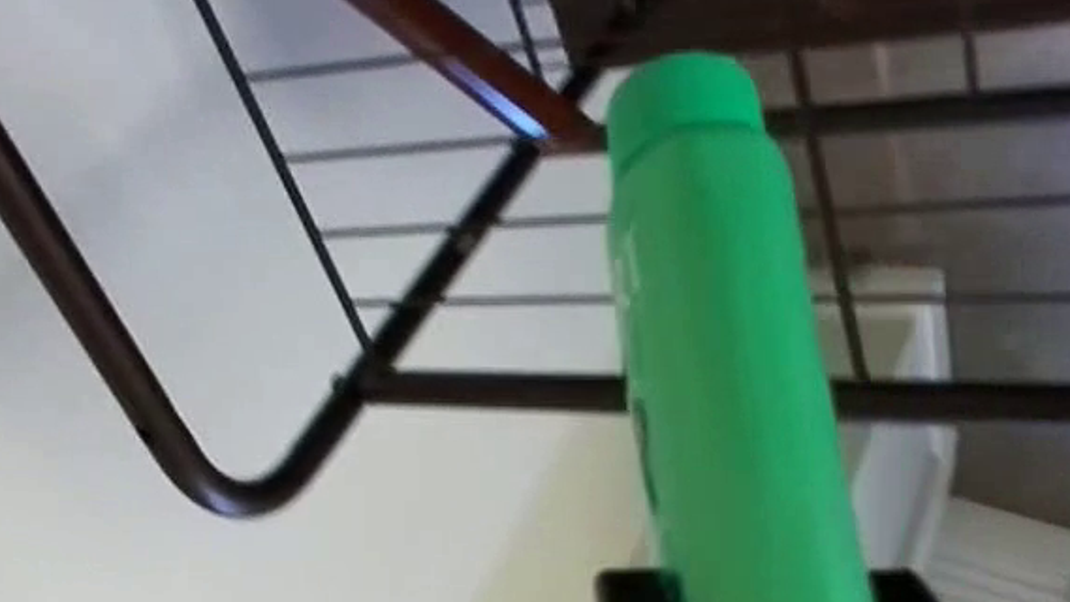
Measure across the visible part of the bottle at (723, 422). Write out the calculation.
Real size ≈ 2.3 cm
Endpoints: (637, 439), (833, 402)
Apparent size = √((833 - 637)² + (439 - 402)²) = 199 px
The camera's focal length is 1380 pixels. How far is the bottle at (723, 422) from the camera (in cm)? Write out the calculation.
Depth = focal length × real size / apparent size = 1380 × 2.3 / 199 = 15.9 cm
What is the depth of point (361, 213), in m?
0.989
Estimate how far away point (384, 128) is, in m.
0.987
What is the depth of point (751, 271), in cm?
16.7
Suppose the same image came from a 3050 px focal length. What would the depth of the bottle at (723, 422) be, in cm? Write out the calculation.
Depth = focal length × real size / apparent size = 3050 × 2.3 / 199 = 35.3 cm
